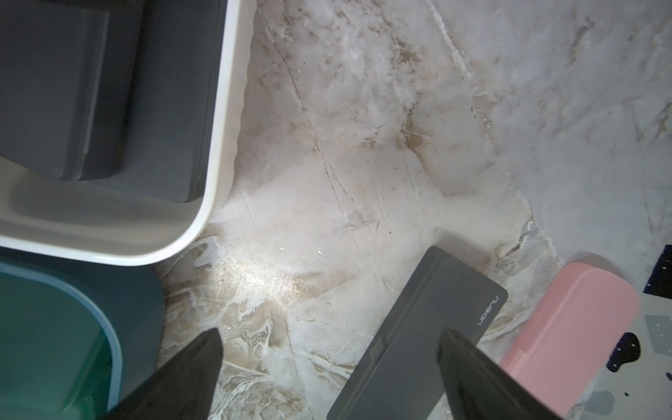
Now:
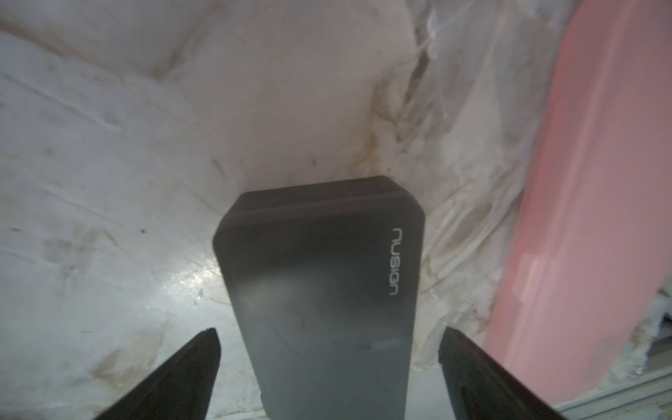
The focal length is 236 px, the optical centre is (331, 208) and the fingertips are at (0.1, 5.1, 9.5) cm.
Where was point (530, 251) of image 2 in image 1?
[523, 350]
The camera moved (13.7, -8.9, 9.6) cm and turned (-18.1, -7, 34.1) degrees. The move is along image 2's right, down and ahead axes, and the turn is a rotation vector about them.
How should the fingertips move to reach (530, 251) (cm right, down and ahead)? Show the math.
In image 1: (523, 350)
Lens distortion: small, but non-square pixels can throw off triangulation
Depth by eye ≈ 10.7 cm
Right of the camera ≈ 9.1 cm
Down from the camera ≈ 1.8 cm
From the fingertips = (right, down, depth) − fingertips = (9.1, 1.8, 10.7) − (0.1, 5.1, 9.5) = (9.0, -3.3, 1.2) cm
If I closed now, would that point be between the fingertips? no
